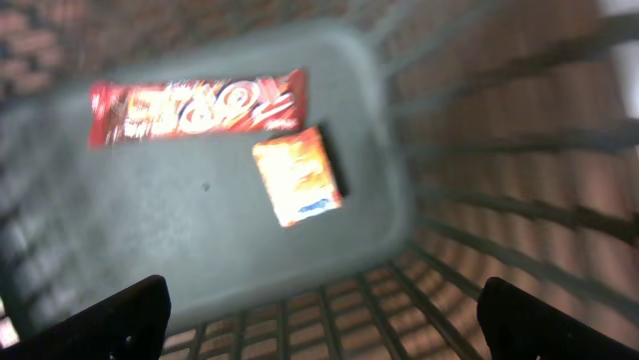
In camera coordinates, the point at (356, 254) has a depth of 30 centimeters.
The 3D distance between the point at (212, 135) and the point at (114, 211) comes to 11 centimeters.
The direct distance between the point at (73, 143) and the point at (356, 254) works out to 27 centimeters.
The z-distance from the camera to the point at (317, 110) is 29 centimeters.
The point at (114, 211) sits 29 centimeters from the camera.
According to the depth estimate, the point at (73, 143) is 28 centimeters from the camera.
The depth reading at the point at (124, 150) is 28 centimeters.
